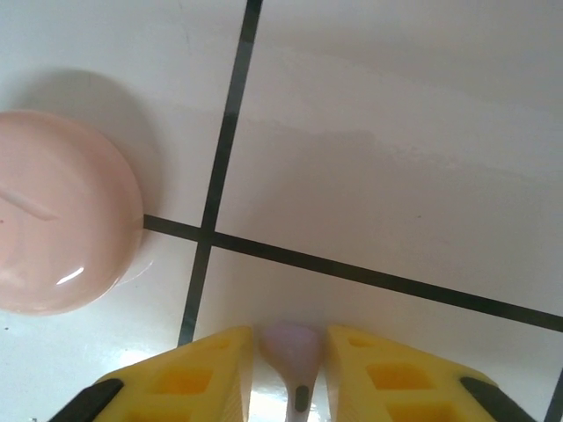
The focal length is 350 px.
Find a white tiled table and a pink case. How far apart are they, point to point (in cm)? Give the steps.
White tiled table: at (396, 132), depth ≈ 8.5 cm
Pink case: at (62, 211), depth ≈ 7.6 cm
Gap in the image plane ≈ 7.9 cm
Depth gap = 8.5 - 7.6 = 0.9 cm
Straight-line distance = √(gap in the image plane² + depth gap²) = √(7.9² + 0.9²) = 8.0 cm
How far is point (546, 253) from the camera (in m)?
0.086
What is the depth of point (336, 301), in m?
0.092
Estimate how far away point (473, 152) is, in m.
0.084
